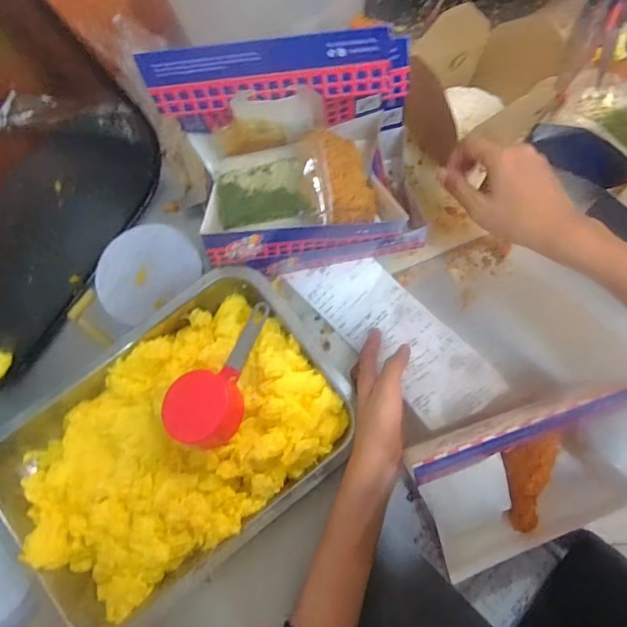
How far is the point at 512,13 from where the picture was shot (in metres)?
0.563

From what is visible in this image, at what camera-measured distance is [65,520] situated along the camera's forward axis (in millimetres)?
439

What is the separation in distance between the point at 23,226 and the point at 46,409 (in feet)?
0.792

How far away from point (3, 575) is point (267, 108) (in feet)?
1.553

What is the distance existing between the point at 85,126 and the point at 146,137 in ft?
0.246

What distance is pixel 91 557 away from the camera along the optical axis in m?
0.447

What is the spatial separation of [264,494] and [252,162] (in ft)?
0.973

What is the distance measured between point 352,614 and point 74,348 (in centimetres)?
37.6

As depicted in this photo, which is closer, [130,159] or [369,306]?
[369,306]

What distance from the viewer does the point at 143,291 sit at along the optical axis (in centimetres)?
49.5

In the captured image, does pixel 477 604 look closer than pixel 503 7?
Yes

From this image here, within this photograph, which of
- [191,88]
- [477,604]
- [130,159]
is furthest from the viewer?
[130,159]

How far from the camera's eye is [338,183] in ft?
1.388

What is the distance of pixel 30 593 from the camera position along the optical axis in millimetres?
444

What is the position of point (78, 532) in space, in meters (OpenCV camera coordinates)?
(-0.199, 0.186, 0.439)

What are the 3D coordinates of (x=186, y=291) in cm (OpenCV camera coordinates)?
(-12.9, -2.3, 51.1)

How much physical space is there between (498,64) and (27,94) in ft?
1.700

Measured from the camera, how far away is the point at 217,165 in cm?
44.8

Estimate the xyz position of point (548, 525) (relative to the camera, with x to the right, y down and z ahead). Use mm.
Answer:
(205, 183, 418)

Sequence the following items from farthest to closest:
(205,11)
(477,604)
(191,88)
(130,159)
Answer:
(130,159) > (205,11) > (477,604) > (191,88)

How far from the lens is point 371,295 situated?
0.477 metres

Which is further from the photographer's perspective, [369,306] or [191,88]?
[369,306]

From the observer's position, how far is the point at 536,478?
0.415 metres
